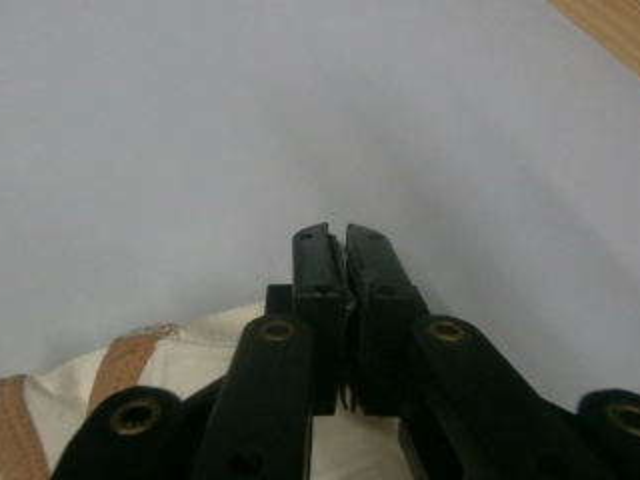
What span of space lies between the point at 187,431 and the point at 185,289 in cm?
8.4

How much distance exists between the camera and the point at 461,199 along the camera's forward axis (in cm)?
15.5

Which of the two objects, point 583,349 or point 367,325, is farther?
point 583,349

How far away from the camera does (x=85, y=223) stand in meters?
0.148

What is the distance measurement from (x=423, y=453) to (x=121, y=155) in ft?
0.475

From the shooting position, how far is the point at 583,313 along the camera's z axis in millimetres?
139

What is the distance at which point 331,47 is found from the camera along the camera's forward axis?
0.185 m

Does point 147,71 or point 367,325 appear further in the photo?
point 147,71

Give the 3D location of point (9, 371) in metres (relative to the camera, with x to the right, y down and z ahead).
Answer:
(-0.095, 0.040, 0.127)

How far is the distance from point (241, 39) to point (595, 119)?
5.73 inches

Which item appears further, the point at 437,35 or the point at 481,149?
the point at 437,35

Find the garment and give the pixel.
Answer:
(171, 381)

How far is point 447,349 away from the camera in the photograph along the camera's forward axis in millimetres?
69

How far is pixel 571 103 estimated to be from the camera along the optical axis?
0.573 feet

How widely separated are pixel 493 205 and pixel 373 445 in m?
0.094

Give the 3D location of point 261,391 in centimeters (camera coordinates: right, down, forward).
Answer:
(-0.8, 2.1, 6.0)

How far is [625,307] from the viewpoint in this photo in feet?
0.460

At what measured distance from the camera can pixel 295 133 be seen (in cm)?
16.6
